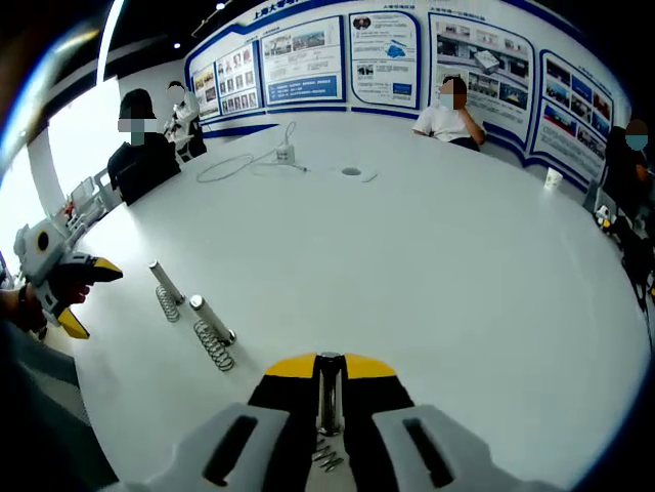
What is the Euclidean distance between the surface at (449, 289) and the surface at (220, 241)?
284 millimeters.
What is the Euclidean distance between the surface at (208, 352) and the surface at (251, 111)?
3307 millimeters.
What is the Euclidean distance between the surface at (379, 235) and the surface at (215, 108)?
4095 millimeters.
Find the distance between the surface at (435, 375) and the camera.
133 millimeters.
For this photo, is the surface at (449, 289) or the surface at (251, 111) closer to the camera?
The surface at (449, 289).
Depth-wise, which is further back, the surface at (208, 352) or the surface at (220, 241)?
The surface at (220, 241).
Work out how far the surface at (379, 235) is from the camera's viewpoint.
259 millimeters.
